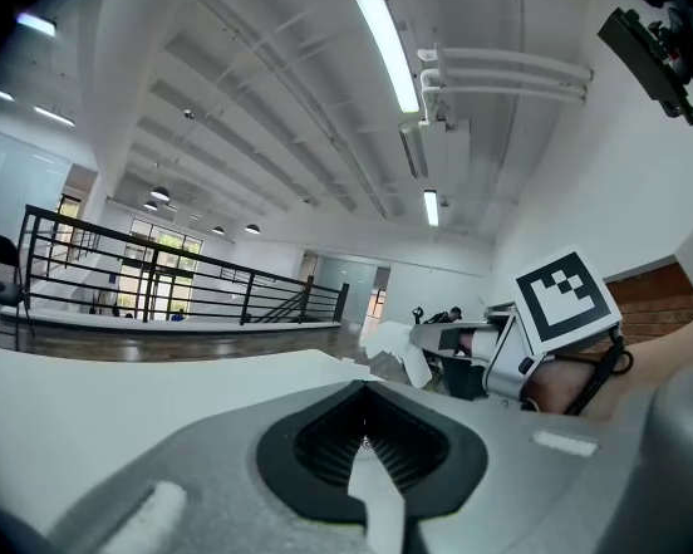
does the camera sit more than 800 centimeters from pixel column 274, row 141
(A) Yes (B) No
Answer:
B
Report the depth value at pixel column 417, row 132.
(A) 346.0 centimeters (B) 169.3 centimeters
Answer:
B
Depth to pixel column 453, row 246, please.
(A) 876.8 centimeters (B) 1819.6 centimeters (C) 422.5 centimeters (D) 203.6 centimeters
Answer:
C
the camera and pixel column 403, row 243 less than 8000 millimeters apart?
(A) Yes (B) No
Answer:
A
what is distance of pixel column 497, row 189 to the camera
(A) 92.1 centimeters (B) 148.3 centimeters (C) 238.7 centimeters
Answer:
C
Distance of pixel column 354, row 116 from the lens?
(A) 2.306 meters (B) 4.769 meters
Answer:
A
